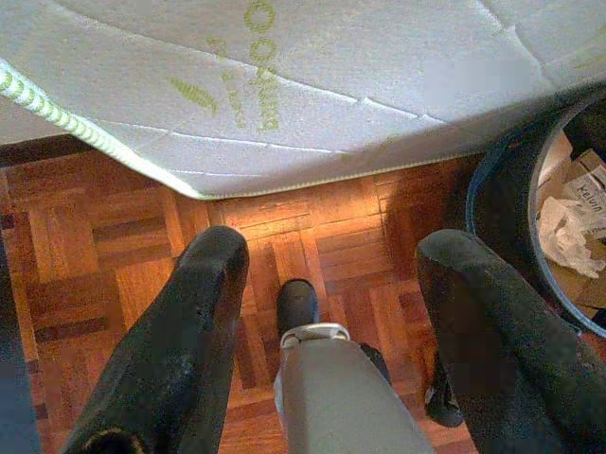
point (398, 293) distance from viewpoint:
66.4 centimetres
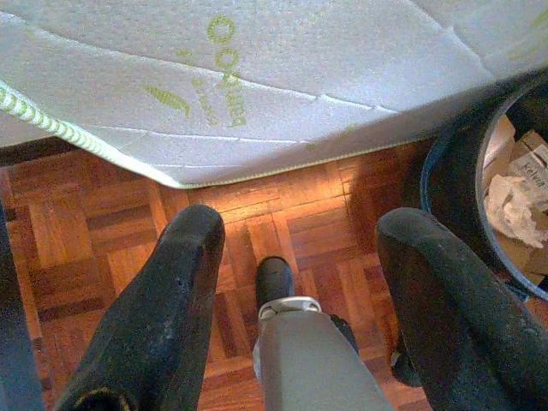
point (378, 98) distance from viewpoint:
35.2 centimetres
